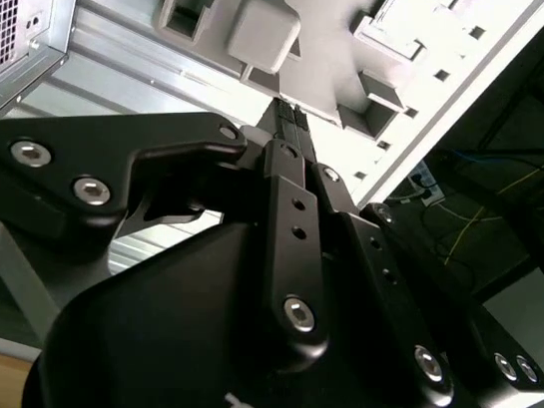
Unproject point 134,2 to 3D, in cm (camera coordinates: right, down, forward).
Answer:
(-10.8, -15.9, 30.1)

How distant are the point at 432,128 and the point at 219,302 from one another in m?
0.352

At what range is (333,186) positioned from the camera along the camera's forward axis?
132mm

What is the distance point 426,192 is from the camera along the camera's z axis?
1.467 m

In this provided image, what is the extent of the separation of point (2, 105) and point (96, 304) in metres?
0.249

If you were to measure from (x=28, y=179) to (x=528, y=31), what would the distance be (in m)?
0.375

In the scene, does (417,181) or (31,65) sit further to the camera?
(417,181)

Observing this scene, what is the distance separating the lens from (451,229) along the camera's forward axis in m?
1.589

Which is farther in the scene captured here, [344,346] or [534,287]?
[534,287]

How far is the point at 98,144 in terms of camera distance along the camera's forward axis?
8.5 cm

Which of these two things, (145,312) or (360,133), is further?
(360,133)

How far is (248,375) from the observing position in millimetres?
64

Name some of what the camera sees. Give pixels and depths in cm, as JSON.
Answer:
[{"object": "grey fixture plate", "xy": [334, 17], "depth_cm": 30.4}]

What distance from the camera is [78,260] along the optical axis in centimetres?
7.5

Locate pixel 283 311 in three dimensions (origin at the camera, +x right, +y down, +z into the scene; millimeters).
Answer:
(2, 19, 69)

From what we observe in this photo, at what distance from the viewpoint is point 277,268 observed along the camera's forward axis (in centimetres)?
7.7

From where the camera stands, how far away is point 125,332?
5.9 cm
